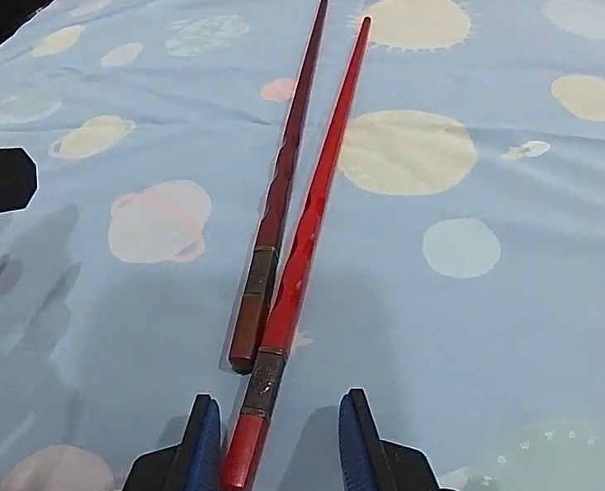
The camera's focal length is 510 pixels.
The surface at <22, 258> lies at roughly 18.5 cm from the camera.
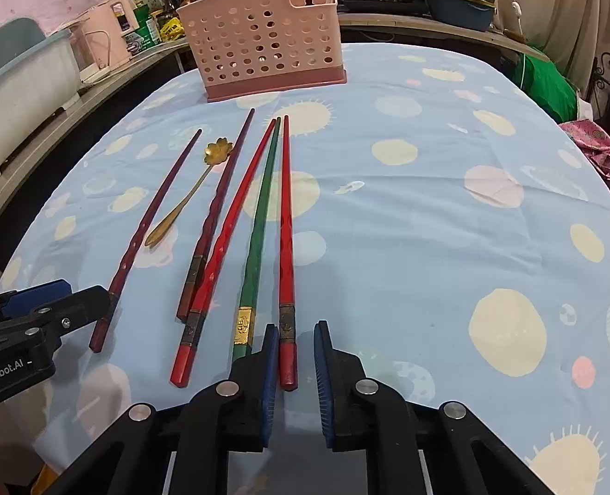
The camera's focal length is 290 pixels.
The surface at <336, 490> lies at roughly 8.2 cm from the camera.
